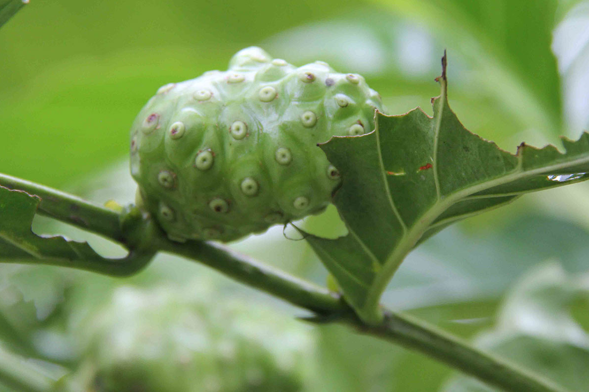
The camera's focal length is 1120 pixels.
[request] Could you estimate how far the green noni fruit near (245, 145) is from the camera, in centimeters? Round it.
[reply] About 27 centimeters.
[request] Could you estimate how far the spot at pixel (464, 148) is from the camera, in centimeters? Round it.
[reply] About 26 centimeters.
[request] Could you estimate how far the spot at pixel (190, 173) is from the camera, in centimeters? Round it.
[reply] About 27 centimeters.
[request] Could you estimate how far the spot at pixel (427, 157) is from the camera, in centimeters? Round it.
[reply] About 27 centimeters.
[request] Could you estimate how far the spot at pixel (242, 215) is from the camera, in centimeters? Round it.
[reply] About 28 centimeters.
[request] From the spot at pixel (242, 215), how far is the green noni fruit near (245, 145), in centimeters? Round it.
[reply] Around 2 centimeters.
